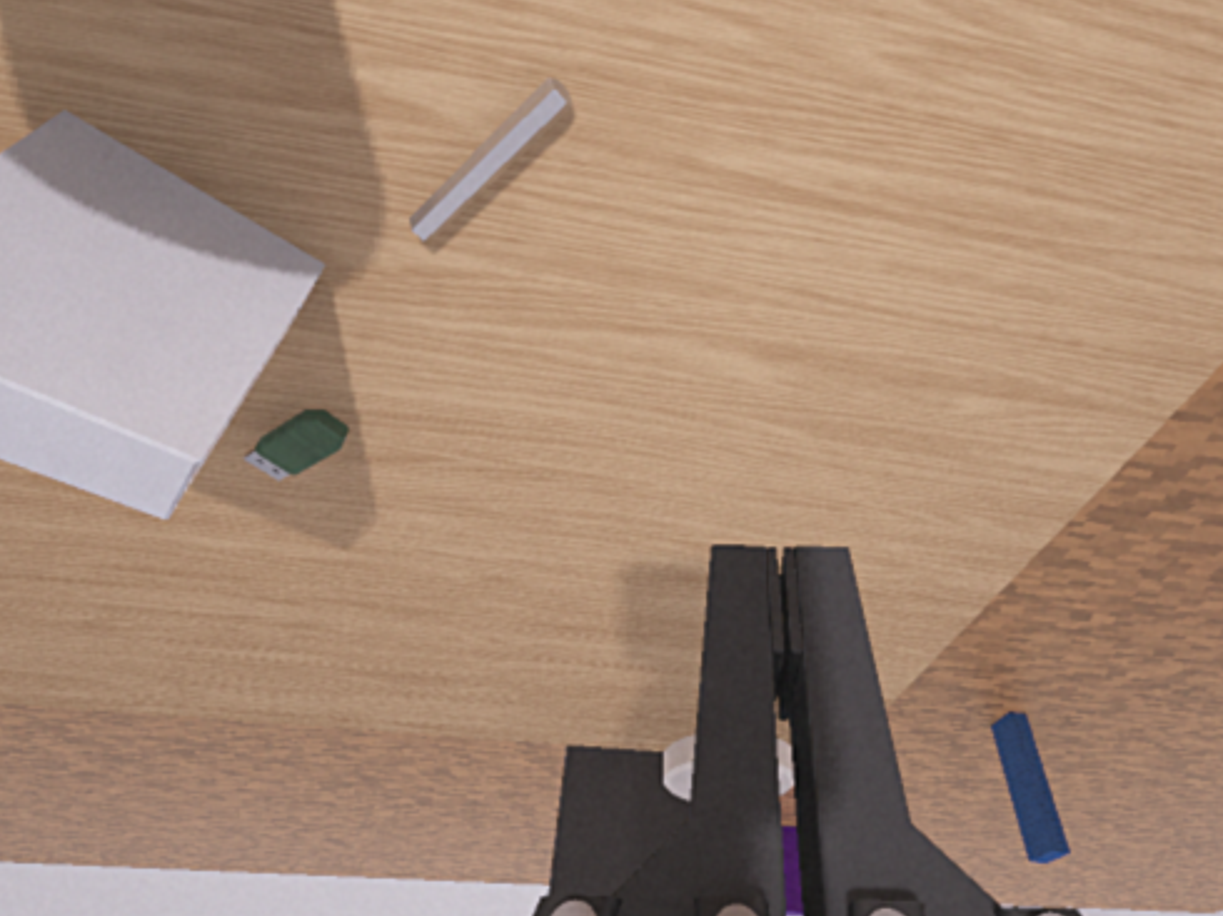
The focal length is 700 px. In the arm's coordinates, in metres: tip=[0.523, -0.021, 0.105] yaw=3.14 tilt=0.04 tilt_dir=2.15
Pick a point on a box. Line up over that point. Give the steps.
Box: at (128, 315)
Spot straight below the gripper: (741, 199)
Error right in the picture ≈ -0.136 m
Error up in the picture ≈ 0.000 m
Picture right, in the arm's axes = (cos(yaw), sin(yaw)) = (cos(3.14), sin(3.14)) = (-1.000, 0.002)
Picture up, in the arm's axes = (-sin(yaw), cos(yaw)) = (-0.002, -1.000)
Move = error right · picture right + error up · picture up = -0.136 · (-1.000, 0.002) + 0.000 · (-0.002, -1.000) = (0.136, 0.000) m
Target = tip + move = (0.523, -0.021) + (0.136, 0.000) = (0.659, -0.021) m
Distance to move = √(0.136² + 0.000²) = 0.136 m
Lined up already (within 0.02 m)? 0.136 ≥ 0.02, so no
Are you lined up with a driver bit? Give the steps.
Driver bit: at (492, 158)
Spot straight below the gripper: (741, 199)
Error right in the picture ≈ -0.061 m
Error up in the picture ≈ 0.014 m
Picture right, in the arm's axes = (cos(yaw), sin(yaw)) = (cos(3.14), sin(3.14)) = (-1.000, 0.002)
Picture up, in the arm's axes = (-sin(yaw), cos(yaw)) = (-0.002, -1.000)
Move = error right · picture right + error up · picture up = -0.061 · (-1.000, 0.002) + 0.014 · (-0.002, -1.000) = (0.061, -0.014) m
Target = tip + move = (0.523, -0.021) + (0.061, -0.014) = (0.584, -0.035) m
Distance to move = √(0.061² + (-0.014)²) = 0.063 m
Lined up (within 0.02 m)? 0.063 ≥ 0.02, so no
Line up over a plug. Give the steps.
Plug: at (298, 443)
Spot straight below the gripper: (741, 199)
Error right in the picture ≈ -0.149 m
Error up in the picture ≈ -0.082 m
Picture right, in the arm's axes = (cos(yaw), sin(yaw)) = (cos(3.14), sin(3.14)) = (-1.000, 0.002)
Picture up, in the arm's axes = (-sin(yaw), cos(yaw)) = (-0.002, -1.000)
Move = error right · picture right + error up · picture up = -0.149 · (-1.000, 0.002) + (-0.082) · (-0.002, -1.000) = (0.149, 0.082) m
Target = tip + move = (0.523, -0.021) + (0.149, 0.082) = (0.672, 0.061) m
Distance to move = √(0.149² + 0.082²) = 0.170 m
Lined up already (within 0.02 m)? 0.170 ≥ 0.02, so no
